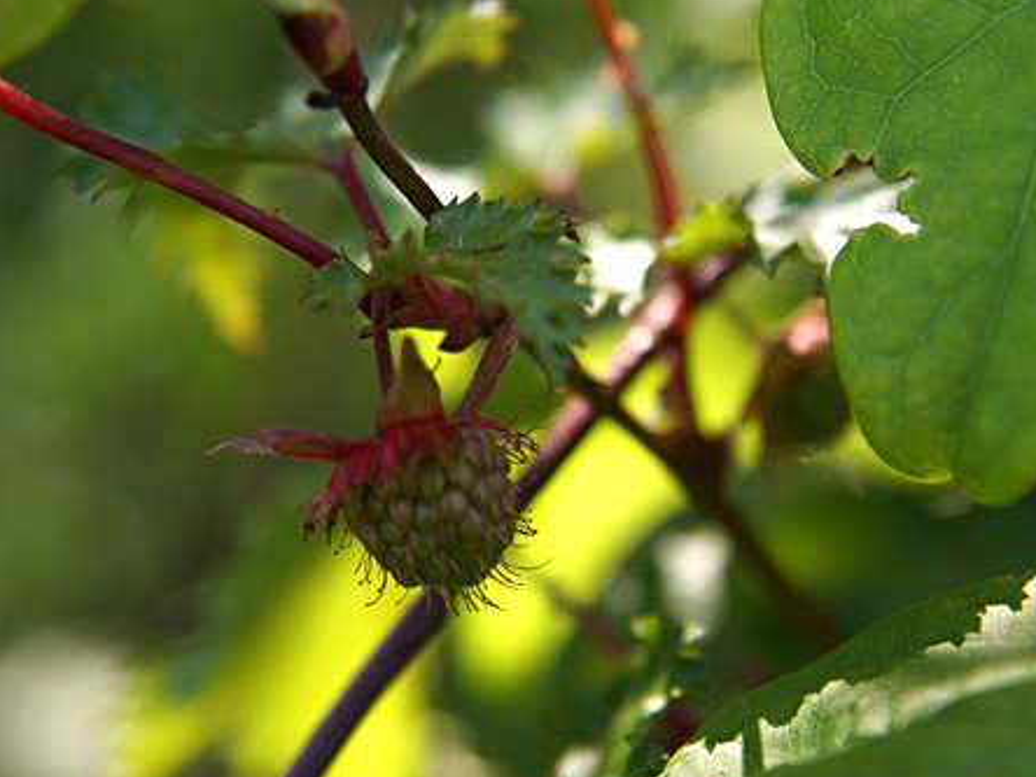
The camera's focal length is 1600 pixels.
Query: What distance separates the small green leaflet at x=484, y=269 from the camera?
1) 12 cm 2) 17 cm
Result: 1
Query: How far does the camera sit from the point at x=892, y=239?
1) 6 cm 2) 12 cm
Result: 2
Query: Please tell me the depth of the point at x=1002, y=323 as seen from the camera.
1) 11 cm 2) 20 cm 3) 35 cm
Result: 1
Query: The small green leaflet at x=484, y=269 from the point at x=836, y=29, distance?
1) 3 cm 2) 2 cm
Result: 1
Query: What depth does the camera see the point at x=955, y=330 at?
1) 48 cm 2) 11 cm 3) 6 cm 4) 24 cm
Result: 2
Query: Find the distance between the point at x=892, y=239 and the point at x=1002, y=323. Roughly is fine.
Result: 1 cm
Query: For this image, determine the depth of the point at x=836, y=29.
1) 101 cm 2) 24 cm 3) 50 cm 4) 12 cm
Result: 4
